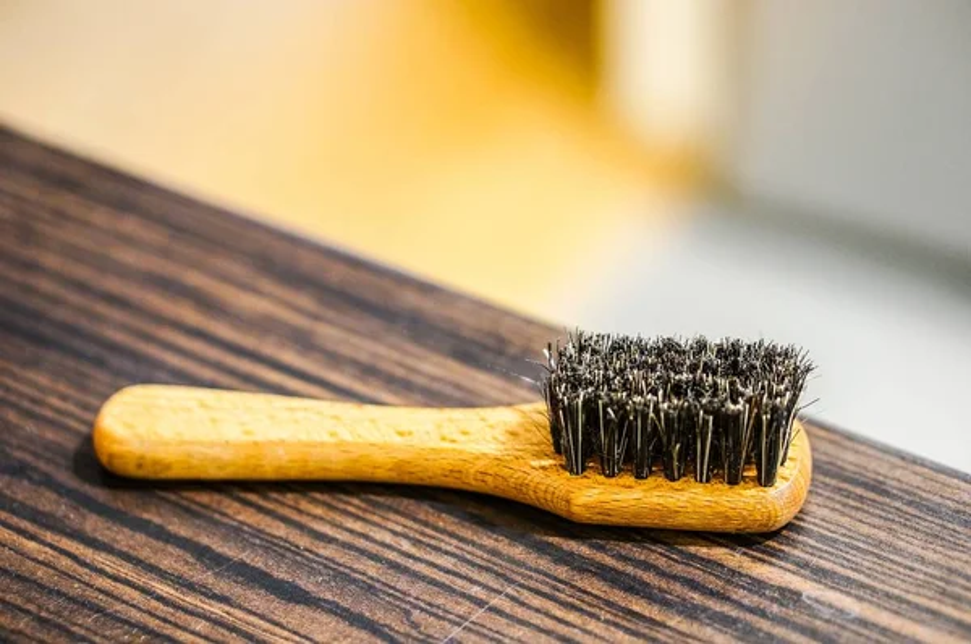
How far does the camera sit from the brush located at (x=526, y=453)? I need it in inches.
16.1in
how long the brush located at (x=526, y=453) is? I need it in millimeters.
145mm
